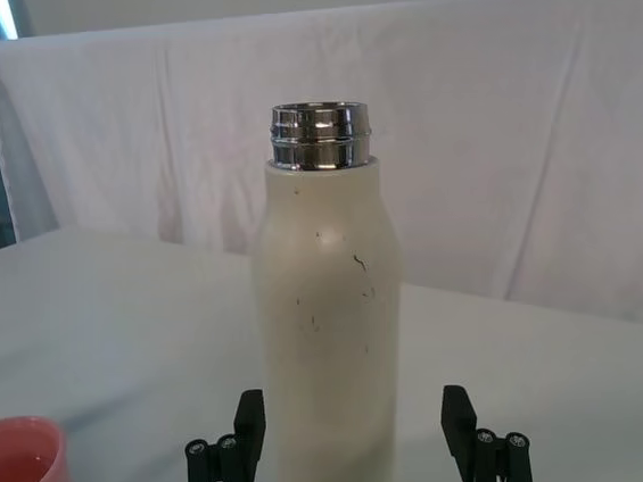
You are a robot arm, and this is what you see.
<question>please estimate depth for the thermos near 327,341
In centimetres, please.</question>
<answer>Depth: 17.1 centimeters.</answer>
<question>Compute the norm of the vector from the thermos near 327,341 to the surface at 14,347. In centimetres, please.</question>
<answer>Somewhere around 40.8 centimeters.</answer>
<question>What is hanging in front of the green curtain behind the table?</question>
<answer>The cloth in the background is white, not green, and nothing is seen hanging in front of it.</answer>
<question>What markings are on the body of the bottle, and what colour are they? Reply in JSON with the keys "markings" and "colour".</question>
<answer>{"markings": "small scratches and chips", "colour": "dark"}</answer>
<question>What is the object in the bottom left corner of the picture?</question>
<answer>It looks like a pink cup, only partly in view.</answer>
<question>From where this photo was taken, how far away is the surface at 182,196? In centimetres, please.</question>
<answer>Roughly 70.3 centimeters from the viewpoint.</answer>
<question>Give me the direct distance from the surface at 182,196 to the surface at 220,375. In centimetres, please.</question>
<answer>~39.2 centimeters</answer>
